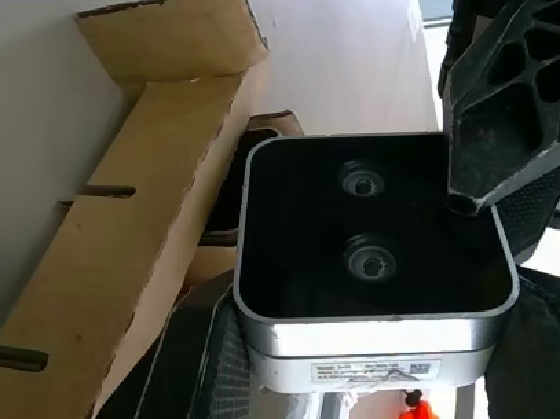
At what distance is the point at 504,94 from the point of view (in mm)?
90

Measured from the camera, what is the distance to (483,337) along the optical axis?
83mm

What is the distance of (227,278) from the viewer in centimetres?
9.6

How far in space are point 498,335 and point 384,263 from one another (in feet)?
0.071

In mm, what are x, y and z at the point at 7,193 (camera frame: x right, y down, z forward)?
(-63, -4, 130)

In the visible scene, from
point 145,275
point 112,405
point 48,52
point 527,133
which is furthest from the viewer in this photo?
point 48,52

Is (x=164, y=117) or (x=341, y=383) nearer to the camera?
(x=341, y=383)

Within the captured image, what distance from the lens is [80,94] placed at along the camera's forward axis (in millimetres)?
154

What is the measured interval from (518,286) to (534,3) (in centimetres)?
5.7

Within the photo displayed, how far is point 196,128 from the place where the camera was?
0.499 feet

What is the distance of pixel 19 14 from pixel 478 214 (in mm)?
117

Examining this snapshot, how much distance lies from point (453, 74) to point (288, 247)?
0.141 feet

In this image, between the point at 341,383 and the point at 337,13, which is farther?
the point at 337,13

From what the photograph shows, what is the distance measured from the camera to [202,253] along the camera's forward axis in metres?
0.142

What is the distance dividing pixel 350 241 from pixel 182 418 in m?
0.044

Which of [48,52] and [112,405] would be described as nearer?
[112,405]

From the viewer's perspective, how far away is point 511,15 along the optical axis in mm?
103

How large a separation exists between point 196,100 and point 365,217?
8.0 centimetres

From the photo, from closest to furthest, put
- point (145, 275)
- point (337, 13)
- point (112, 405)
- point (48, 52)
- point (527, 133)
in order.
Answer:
1. point (112, 405)
2. point (527, 133)
3. point (145, 275)
4. point (48, 52)
5. point (337, 13)

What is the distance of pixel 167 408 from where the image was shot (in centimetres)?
6.1

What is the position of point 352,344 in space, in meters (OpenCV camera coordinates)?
(0.011, 0.021, 0.084)

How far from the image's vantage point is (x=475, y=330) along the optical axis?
0.265ft

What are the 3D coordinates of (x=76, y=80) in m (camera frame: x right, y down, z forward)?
(-0.055, -0.035, 0.153)
